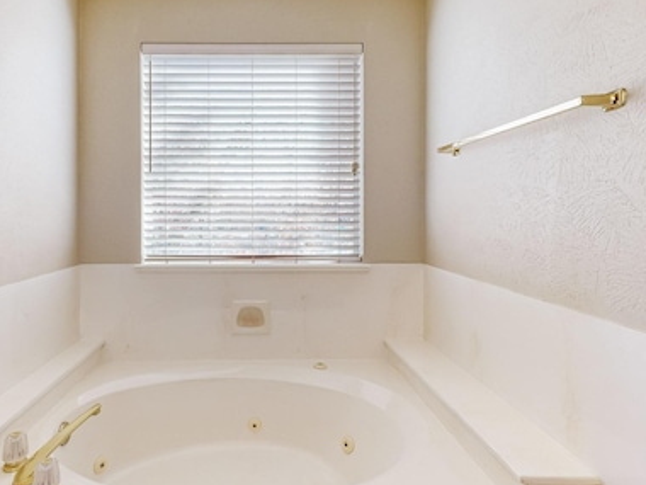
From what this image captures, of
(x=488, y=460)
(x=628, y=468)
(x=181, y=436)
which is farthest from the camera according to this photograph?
(x=181, y=436)

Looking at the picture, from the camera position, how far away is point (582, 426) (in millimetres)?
1176

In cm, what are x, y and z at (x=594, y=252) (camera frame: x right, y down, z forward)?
(55, 2, 112)

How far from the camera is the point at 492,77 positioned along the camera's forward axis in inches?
60.9

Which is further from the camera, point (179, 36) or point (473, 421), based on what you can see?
point (179, 36)

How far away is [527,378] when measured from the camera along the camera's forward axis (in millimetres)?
1390

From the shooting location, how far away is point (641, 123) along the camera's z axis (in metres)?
0.98

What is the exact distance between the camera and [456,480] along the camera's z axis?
4.19 ft

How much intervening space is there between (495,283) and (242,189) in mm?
1060

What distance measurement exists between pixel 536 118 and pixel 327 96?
109cm

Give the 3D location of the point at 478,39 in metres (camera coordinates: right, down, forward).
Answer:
(0.49, -0.67, 1.63)

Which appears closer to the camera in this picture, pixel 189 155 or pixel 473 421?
pixel 473 421

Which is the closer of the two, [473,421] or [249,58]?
[473,421]

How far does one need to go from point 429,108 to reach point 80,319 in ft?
5.72

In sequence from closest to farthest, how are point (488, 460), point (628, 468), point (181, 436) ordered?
point (628, 468)
point (488, 460)
point (181, 436)

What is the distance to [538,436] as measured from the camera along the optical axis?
1.30m

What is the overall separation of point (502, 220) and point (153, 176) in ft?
4.49

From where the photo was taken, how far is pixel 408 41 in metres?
2.11

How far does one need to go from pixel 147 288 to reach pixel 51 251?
45 cm

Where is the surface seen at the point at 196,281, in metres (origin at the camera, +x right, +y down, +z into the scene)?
(-0.56, 0.17, 2.01)

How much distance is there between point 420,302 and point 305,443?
766 millimetres

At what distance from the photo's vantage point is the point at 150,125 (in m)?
1.98

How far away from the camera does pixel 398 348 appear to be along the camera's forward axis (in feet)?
6.78
